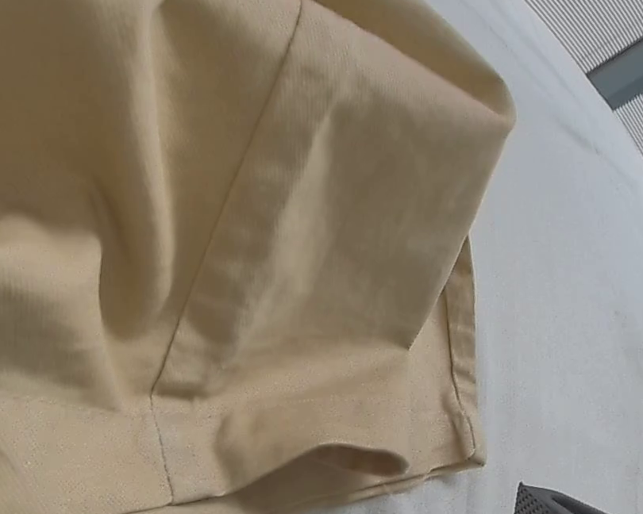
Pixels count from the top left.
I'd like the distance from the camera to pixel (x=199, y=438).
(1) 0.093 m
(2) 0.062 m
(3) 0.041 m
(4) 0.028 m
(1)
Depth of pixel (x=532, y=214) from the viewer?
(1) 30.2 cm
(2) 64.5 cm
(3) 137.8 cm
(1)
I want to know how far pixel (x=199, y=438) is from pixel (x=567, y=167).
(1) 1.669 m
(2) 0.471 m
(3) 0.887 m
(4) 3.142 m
(2)
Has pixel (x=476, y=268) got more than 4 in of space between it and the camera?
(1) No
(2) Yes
(2)
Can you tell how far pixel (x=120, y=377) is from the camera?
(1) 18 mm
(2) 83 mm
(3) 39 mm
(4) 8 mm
(2)
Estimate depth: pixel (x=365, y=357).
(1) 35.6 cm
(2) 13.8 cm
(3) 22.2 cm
(2)
